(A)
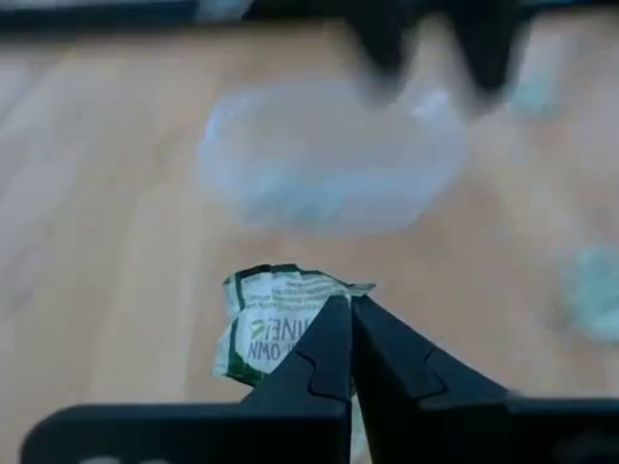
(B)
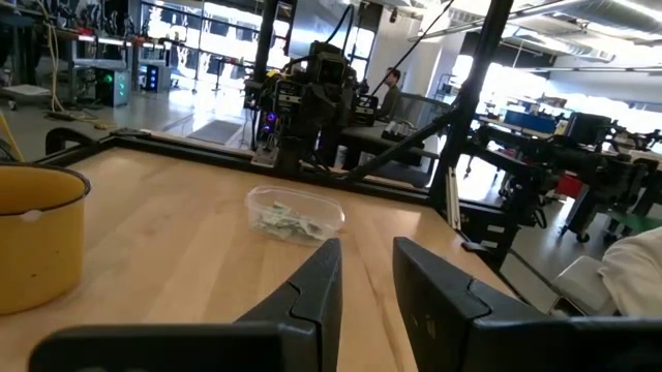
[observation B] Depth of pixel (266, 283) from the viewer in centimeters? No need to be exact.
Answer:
Its depth is about 38 centimeters.
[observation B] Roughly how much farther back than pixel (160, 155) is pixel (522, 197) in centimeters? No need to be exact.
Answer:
About 11 centimeters.
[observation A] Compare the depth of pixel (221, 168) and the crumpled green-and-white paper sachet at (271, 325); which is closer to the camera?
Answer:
Going with the crumpled green-and-white paper sachet at (271, 325).
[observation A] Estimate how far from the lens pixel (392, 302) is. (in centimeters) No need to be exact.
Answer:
Roughly 22 centimeters.
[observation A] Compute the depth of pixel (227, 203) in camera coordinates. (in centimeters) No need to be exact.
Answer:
27 centimeters.
